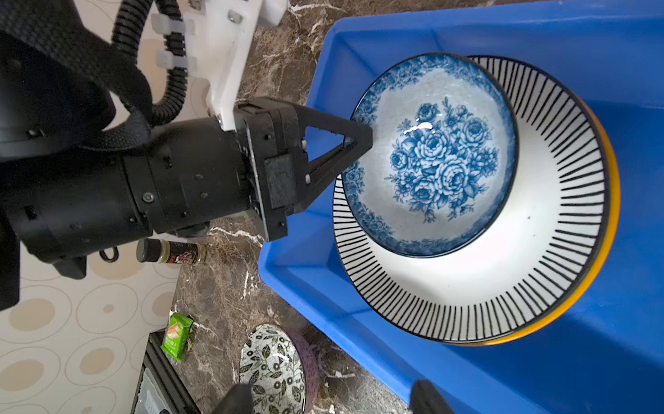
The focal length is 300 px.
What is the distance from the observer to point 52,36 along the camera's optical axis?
4.03 inches

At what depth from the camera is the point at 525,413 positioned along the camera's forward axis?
20.6cm

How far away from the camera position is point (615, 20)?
158mm

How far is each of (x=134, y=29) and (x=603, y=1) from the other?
0.751 feet

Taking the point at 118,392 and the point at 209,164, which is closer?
the point at 209,164

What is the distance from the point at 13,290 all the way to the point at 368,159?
21.3 centimetres

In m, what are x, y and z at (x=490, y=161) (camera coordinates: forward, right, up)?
(0.191, 0.099, 0.026)

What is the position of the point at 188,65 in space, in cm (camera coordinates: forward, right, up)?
(16.4, -7.6, 6.9)

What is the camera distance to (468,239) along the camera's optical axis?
189mm

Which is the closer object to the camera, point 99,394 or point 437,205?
point 437,205

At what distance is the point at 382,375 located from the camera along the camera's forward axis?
0.204 meters

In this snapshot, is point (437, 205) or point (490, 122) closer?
point (490, 122)

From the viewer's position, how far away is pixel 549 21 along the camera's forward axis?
176 mm

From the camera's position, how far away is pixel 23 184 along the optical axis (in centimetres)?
13.4

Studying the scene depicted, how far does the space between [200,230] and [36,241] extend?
0.075m

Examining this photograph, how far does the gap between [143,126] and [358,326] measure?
0.652ft

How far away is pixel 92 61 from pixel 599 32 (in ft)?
0.788

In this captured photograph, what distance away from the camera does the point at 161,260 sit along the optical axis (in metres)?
0.516

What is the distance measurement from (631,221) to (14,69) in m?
0.328

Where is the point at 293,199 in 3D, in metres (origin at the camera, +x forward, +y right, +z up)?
(0.166, -0.021, 0.003)

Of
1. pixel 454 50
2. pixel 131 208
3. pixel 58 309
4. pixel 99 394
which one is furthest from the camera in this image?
pixel 99 394

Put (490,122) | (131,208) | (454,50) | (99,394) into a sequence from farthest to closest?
(99,394) > (454,50) > (490,122) > (131,208)

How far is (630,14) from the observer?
0.153m
